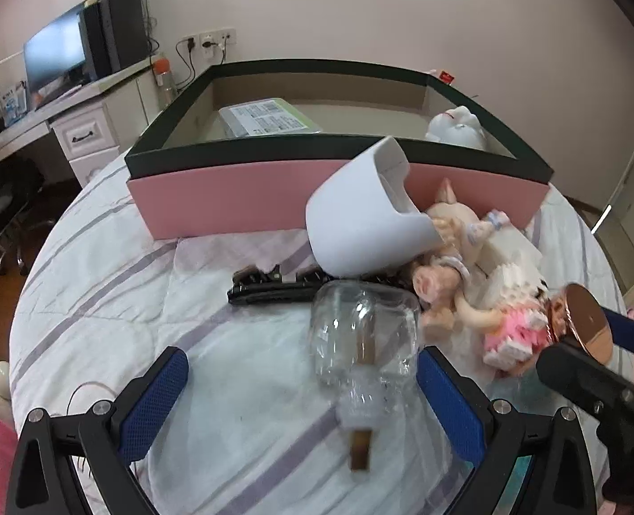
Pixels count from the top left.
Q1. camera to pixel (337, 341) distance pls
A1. Approx. 10.8 centimeters.

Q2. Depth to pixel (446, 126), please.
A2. Approx. 19.7 centimeters.

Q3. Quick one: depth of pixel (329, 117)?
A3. Approx. 26.5 centimeters.

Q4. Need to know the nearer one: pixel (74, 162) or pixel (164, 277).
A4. Pixel (164, 277).

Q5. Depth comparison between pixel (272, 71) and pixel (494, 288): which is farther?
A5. Pixel (272, 71).

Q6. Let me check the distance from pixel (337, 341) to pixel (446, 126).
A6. Approx. 20.0 centimeters.

